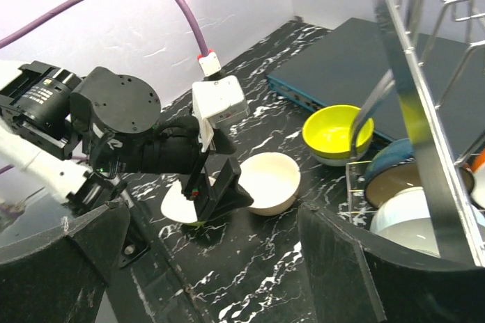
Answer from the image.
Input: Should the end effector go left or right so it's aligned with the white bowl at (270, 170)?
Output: right
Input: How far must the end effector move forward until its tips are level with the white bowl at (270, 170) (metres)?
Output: 0.266
